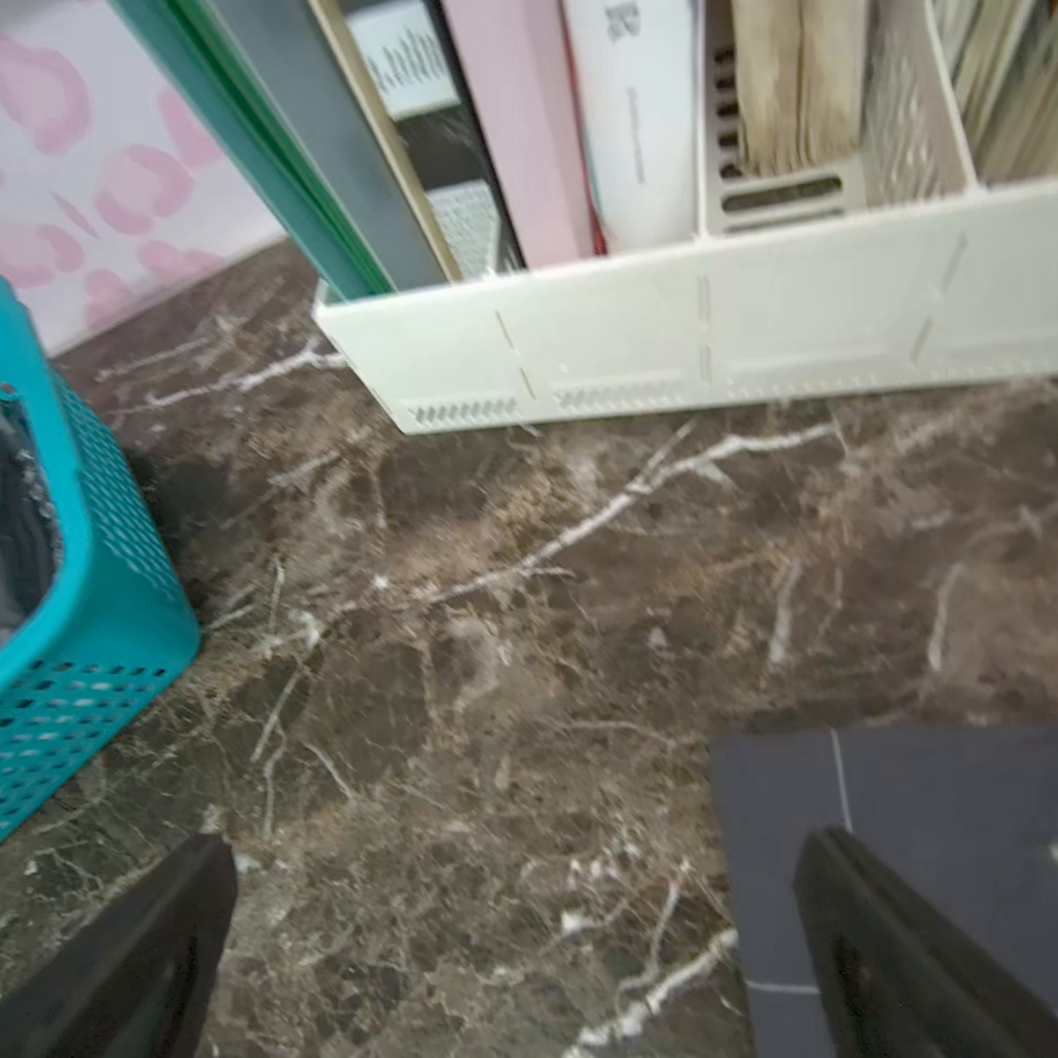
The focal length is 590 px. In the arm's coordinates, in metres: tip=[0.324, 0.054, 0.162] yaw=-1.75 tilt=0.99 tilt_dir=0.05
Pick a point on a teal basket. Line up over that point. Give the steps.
Teal basket: at (105, 644)
Spot straight below the gripper: (638, 870)
Gap right in the picture ~ -0.212 m
Gap up in the picture ~ 0.078 m
Picture right, in the arm's axes = (cos(yaw), sin(yaw)) = (cos(-1.75), sin(-1.75)) = (-0.178, -0.984)
Picture up, in the arm's axes = (-sin(yaw), cos(yaw)) = (0.984, -0.178)
Move = gap right * picture right + gap up * picture up = -0.212 * (-0.178, -0.984) + 0.078 * (0.984, -0.178) = (0.114, 0.195) m
Goal = tip + move = (0.324, 0.054) + (0.114, 0.195) = (0.438, 0.249) m
Distance to move = sqrt(0.114**2 + 0.195**2) = 0.226 m
Lined up before moving (within 0.02 m)? 0.226 >= 0.02, so no
